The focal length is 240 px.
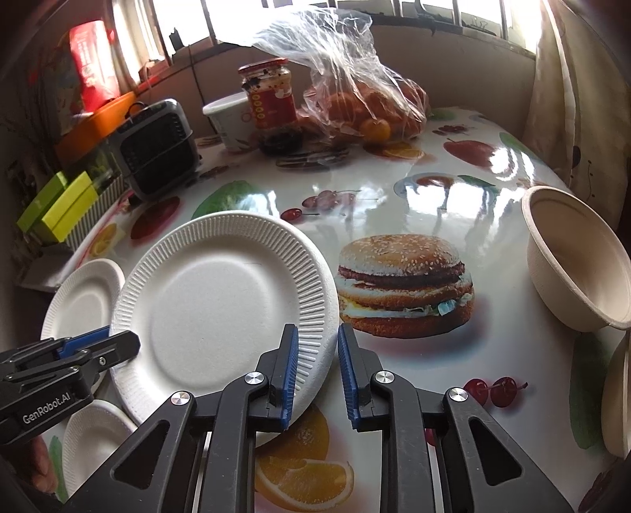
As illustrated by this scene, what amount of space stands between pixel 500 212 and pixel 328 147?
0.23 metres

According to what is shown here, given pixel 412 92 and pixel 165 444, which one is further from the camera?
pixel 412 92

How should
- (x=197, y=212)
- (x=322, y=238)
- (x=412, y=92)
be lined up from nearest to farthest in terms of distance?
(x=322, y=238)
(x=197, y=212)
(x=412, y=92)

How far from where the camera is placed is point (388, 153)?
26.5 cm

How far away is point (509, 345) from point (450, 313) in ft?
0.15

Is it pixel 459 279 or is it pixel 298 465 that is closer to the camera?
pixel 298 465

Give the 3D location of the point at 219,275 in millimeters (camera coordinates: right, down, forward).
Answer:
(-71, 5, 170)

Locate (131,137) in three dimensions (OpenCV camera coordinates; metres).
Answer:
(-0.239, -0.170, 0.214)

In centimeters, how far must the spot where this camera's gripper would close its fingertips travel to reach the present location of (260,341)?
3.6

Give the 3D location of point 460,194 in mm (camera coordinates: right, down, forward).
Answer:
(142, -72, 199)

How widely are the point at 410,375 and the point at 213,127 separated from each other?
65.2 cm

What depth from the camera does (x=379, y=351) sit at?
0.13m

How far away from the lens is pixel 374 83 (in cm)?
25.0

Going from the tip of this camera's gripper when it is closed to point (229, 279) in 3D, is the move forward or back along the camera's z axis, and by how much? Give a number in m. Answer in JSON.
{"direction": "forward", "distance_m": 0.038}

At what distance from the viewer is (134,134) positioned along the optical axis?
214mm

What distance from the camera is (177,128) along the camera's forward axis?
25.5 cm

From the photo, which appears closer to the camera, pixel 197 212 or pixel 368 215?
pixel 368 215

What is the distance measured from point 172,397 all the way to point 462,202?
24.8cm

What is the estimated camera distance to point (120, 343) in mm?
117

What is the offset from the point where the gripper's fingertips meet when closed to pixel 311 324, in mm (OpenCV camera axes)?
(-3, -6, 0)

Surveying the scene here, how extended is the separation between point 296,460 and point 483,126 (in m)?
0.50

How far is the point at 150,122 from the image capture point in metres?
0.22

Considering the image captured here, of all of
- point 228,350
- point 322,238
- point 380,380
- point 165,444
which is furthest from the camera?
point 322,238

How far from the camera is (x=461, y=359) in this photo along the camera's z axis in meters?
0.11

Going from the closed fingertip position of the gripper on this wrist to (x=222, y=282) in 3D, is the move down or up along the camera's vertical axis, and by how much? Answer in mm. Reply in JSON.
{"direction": "up", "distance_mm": 26}

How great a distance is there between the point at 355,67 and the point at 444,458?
0.40 meters

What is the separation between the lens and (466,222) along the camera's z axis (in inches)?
6.86
